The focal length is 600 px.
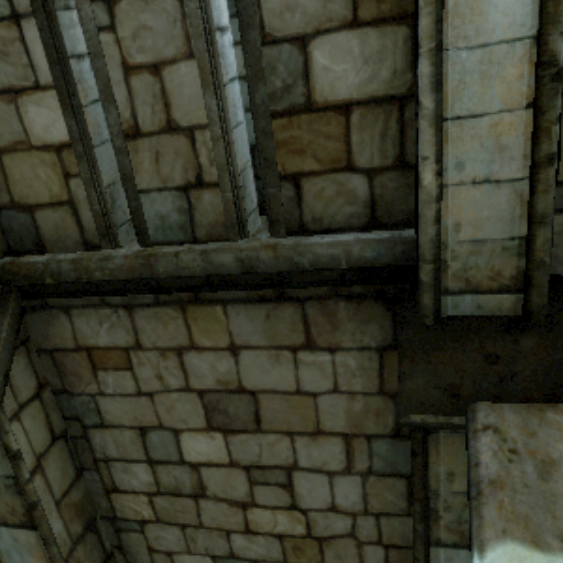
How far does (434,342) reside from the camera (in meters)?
3.43

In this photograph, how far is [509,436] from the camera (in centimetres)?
292

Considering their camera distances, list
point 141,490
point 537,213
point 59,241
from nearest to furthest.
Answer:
point 537,213 < point 59,241 < point 141,490

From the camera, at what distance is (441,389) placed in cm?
329

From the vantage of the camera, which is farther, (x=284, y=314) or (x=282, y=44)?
(x=284, y=314)

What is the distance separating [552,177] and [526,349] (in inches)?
34.9

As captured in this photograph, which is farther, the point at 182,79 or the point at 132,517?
the point at 132,517

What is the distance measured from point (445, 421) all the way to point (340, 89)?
6.29 ft

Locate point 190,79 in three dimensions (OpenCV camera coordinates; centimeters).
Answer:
(-54, -115, 372)

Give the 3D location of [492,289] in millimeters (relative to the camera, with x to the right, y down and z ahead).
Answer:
(1142, 74, 3366)

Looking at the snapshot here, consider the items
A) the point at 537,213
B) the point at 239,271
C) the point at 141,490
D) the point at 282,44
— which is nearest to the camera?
the point at 537,213

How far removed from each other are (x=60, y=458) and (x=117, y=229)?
214 cm

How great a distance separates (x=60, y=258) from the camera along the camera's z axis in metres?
4.30

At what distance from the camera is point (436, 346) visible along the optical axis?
11.2ft

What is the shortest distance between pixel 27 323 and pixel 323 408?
7.98 ft

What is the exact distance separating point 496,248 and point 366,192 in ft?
2.78

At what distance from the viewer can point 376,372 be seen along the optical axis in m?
4.14

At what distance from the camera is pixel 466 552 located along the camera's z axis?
3.64 m

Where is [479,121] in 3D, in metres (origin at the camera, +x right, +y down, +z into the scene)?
(0.94, -0.73, 3.07)

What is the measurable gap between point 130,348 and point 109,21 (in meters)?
2.18

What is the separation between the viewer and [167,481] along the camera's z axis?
5.03 meters

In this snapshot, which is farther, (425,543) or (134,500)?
(134,500)

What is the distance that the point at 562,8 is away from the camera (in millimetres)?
2818
